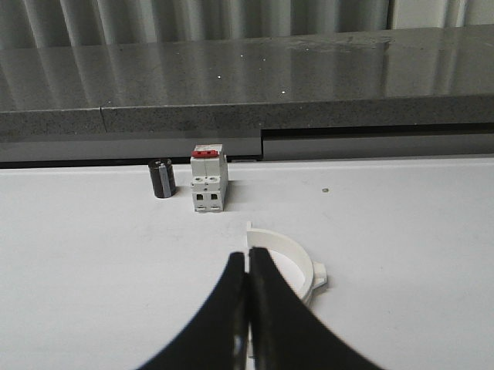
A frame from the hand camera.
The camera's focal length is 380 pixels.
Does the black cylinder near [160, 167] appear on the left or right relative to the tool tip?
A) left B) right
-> A)
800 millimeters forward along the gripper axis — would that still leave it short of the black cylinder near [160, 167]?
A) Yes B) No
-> B)
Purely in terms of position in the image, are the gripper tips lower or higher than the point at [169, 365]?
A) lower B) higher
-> B)
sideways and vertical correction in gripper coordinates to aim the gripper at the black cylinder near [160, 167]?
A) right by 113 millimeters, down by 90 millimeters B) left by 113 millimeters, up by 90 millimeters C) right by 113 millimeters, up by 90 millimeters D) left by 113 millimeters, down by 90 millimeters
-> D)
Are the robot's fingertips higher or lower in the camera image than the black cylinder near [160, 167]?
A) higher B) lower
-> B)
